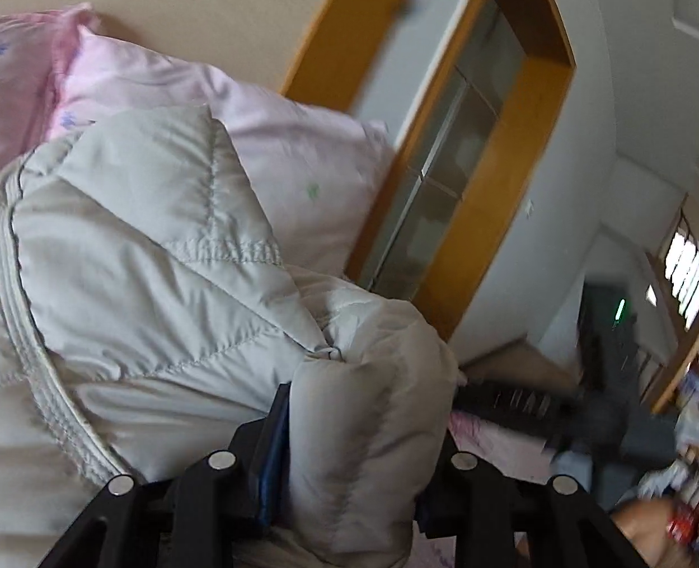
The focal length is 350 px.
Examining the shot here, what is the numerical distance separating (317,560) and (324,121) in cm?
51.4

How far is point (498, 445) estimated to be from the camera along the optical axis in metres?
0.420

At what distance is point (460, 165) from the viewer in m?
1.538

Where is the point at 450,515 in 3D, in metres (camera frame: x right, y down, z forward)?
(0.023, 0.051, 0.061)

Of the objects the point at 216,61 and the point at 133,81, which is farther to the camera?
the point at 216,61

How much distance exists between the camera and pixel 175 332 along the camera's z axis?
122 millimetres

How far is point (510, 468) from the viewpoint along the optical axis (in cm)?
37.9

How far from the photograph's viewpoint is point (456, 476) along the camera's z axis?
0.070m

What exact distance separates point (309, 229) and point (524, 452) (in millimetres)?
470

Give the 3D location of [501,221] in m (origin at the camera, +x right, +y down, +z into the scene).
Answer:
(0.737, -0.312, 1.539)

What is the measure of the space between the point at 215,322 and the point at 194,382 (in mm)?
25

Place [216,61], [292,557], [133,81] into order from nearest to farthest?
1. [292,557]
2. [133,81]
3. [216,61]

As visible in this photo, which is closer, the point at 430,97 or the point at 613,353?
the point at 613,353

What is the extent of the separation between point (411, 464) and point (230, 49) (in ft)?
1.975

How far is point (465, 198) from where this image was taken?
1.655 metres

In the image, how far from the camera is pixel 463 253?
1678 millimetres

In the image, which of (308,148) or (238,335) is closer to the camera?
(238,335)

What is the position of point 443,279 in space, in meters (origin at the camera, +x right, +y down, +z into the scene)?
(0.490, -0.028, 1.750)

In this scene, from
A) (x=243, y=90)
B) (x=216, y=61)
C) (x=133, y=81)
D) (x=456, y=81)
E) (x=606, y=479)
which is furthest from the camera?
(x=456, y=81)

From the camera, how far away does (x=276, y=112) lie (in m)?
0.404

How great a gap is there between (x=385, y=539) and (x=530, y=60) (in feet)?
6.643

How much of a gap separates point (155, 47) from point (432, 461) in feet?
1.911

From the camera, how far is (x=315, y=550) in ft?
0.225
